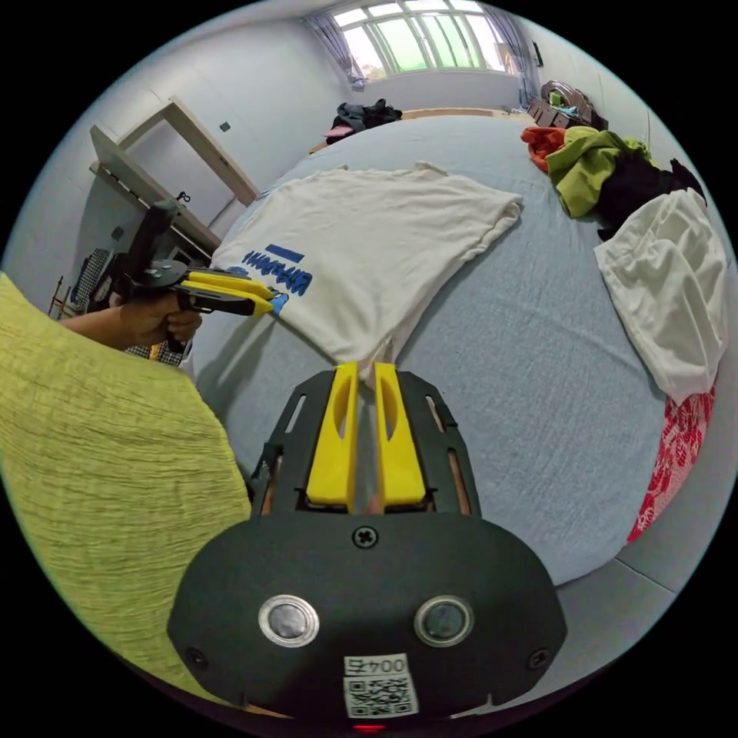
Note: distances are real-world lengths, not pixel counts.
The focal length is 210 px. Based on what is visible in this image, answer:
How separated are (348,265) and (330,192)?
259 mm

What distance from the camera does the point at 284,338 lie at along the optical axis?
0.835 feet

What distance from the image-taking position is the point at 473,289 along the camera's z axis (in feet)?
0.638

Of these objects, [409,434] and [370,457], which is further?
[370,457]

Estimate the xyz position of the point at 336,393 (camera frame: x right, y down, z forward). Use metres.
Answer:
(-0.016, 0.008, 0.097)

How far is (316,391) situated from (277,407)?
155mm

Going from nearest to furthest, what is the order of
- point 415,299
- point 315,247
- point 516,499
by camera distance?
point 516,499 < point 415,299 < point 315,247

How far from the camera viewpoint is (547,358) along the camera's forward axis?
15.4 centimetres

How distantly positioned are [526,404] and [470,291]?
122 millimetres

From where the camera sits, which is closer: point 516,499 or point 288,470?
point 288,470

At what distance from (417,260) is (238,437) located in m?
0.301

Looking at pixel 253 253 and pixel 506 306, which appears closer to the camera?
pixel 506 306

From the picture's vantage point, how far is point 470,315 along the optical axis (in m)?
0.189

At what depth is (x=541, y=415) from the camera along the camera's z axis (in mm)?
144

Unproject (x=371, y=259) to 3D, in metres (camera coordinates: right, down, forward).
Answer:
(0.000, -0.140, 0.238)

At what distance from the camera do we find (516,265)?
0.186 meters

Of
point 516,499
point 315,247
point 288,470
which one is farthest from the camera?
point 315,247

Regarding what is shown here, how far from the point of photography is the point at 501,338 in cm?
17.3

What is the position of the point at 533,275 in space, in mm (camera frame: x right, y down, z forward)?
(174, -107, 177)

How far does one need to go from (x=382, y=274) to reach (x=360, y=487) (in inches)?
8.53

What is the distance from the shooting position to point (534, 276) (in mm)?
176

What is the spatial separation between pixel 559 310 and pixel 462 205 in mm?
183

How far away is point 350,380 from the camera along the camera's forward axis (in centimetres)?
10.7
